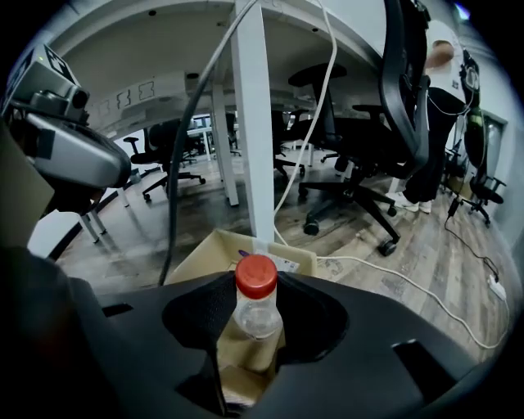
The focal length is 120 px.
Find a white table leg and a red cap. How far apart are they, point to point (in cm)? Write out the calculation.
White table leg: pixel (252, 138), depth ≈ 20.1 cm
Red cap: pixel (255, 277), depth ≈ 9.1 cm
Offset across the image ≈ 17.9 cm
Depth offset = 20.1 - 9.1 = 11.0 cm
Straight-line distance = √(offset across the image² + depth offset²) = √(17.9² + 11.0²) = 21.0 cm
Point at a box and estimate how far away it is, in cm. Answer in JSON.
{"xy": [201, 257], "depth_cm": 30.5}
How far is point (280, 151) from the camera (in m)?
1.144
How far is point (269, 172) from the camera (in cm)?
24.5
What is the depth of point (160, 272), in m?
0.386
